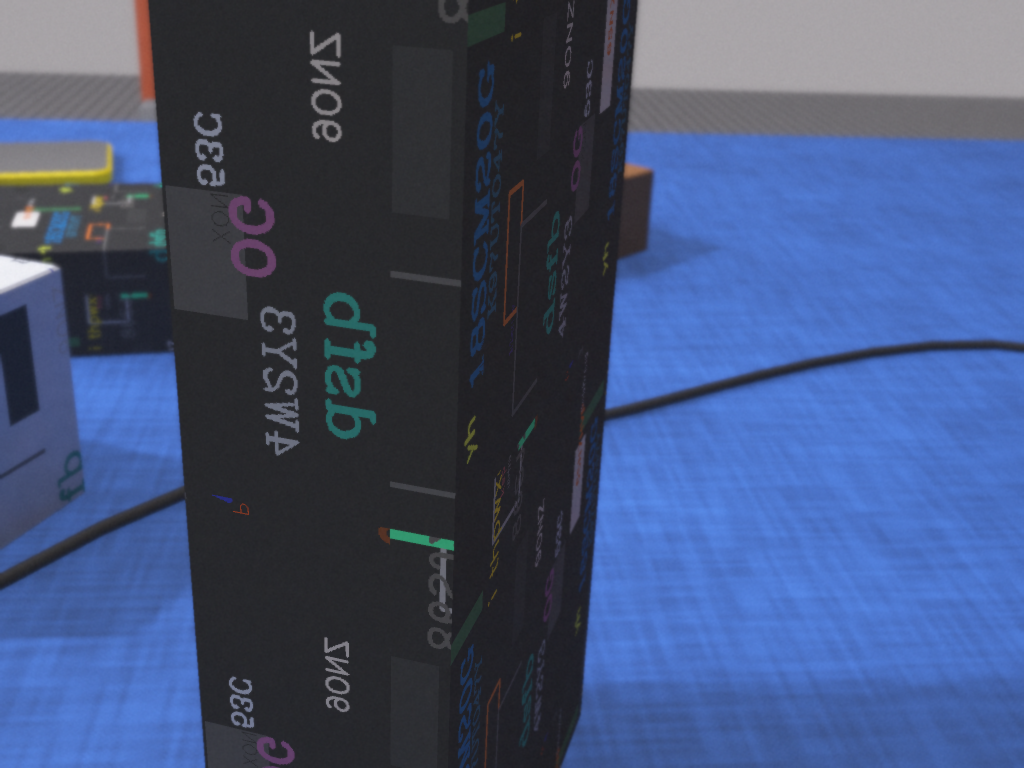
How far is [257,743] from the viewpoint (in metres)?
0.166

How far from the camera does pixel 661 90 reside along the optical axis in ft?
15.815

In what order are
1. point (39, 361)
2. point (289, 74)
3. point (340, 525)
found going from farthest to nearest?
point (39, 361), point (340, 525), point (289, 74)

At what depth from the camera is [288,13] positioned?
125mm

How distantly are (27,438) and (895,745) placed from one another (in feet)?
0.735

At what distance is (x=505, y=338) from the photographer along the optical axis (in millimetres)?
153

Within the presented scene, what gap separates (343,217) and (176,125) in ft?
0.070

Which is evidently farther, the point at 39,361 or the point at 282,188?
the point at 39,361

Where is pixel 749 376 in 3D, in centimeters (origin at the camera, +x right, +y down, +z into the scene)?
(8.4, -0.3, 43.3)

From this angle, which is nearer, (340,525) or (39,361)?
(340,525)

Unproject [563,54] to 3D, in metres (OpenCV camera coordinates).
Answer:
(0.007, -0.043, 0.160)

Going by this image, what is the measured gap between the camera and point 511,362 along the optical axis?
0.158 meters

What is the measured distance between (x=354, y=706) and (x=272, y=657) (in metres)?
0.012

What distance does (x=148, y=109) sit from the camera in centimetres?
161.5

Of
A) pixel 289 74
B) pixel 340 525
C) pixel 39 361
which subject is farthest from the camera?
pixel 39 361

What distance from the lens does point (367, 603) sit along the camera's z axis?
0.152m

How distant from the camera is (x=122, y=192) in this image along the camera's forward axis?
1.583ft

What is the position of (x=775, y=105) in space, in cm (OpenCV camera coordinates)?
(99.9, -105.6, 463.2)

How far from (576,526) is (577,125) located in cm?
8.0

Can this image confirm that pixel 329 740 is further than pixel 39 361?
No

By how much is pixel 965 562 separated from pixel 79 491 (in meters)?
0.244

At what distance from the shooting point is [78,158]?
2.153 ft
